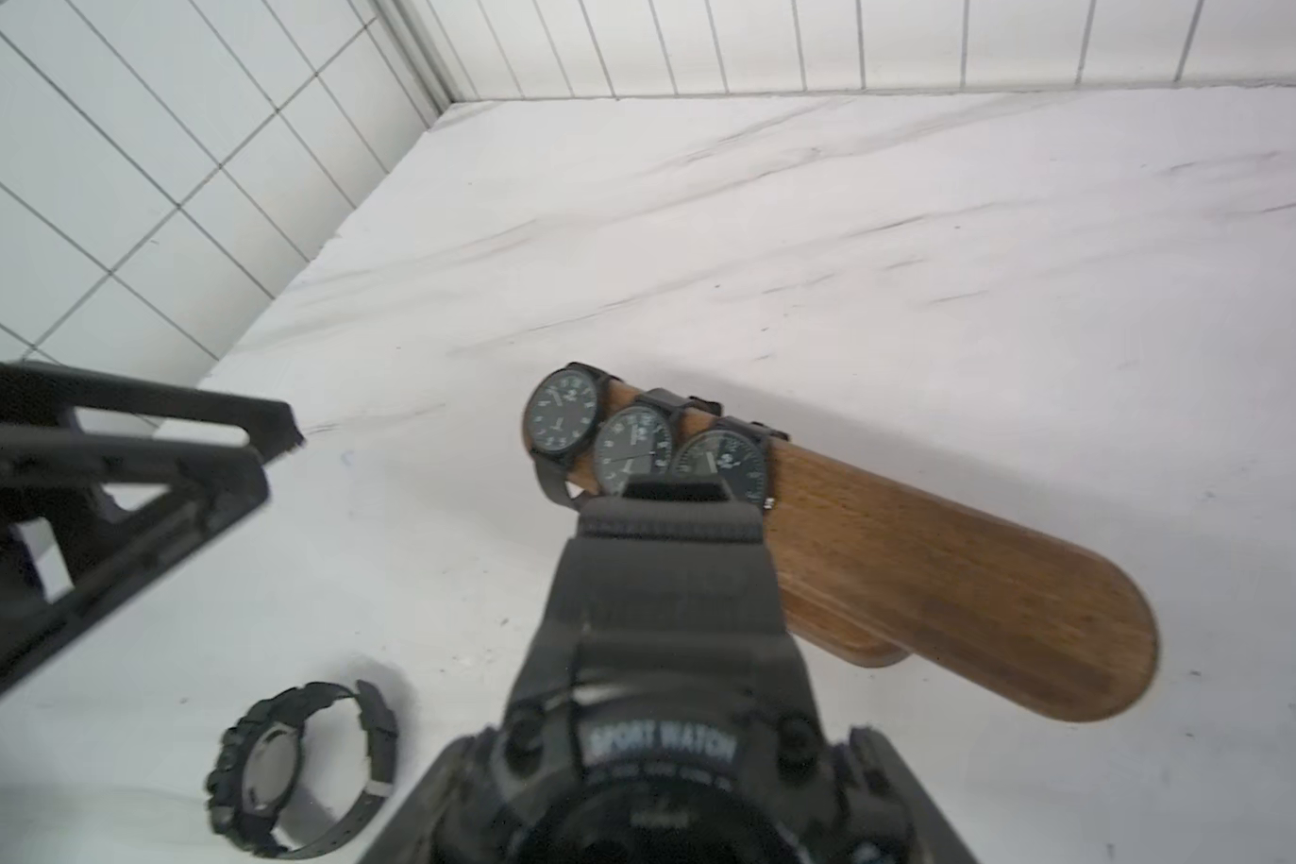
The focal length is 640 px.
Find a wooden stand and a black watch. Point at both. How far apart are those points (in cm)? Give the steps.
Wooden stand: pixel (904, 574), depth ~ 21.5 cm
Black watch: pixel (633, 448), depth ~ 26.9 cm
Offset in the image plane ~ 10.1 cm
Depth offset = 26.9 - 21.5 = 5.4 cm
Total distance = sqrt(offset in the image plane**2 + depth offset**2) = sqrt(10.1**2 + 5.4**2) = 11.5 cm
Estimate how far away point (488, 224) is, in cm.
57.6
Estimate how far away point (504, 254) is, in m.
0.542
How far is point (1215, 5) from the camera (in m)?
0.376
